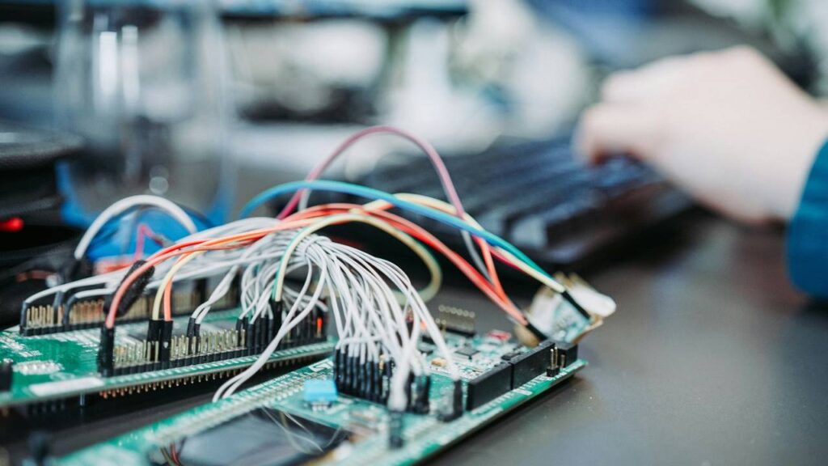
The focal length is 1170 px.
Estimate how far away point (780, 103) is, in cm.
62.5
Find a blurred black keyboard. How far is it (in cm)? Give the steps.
Pixel: (544, 199)
Endpoints: (365, 179), (686, 209)
Apparent span = √((686 - 365)² + (209 - 179)²) = 322 px
Real span ≈ 16.5 cm
Distance = focal length × real span / apparent span = 1170 × 16.5 / 322 = 60.0 cm
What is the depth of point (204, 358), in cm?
37.0
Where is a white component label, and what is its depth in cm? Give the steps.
Pixel: (65, 386)
Endpoints: (29, 389), (103, 381)
Apparent span = √((103 - 29)² + (389 - 381)²) = 74 px
Real span ≈ 2.1 cm
Distance = focal length × real span / apparent span = 1170 × 2.1 / 74 = 33.2 cm
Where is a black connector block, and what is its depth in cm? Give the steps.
Pixel: (106, 352)
Endpoints: (105, 325), (105, 376)
Apparent span = 376 - 325 = 51 px
Real span ≈ 1.5 cm
Distance = focal length × real span / apparent span = 1170 × 1.5 / 51 = 34.4 cm
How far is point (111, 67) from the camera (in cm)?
64.3
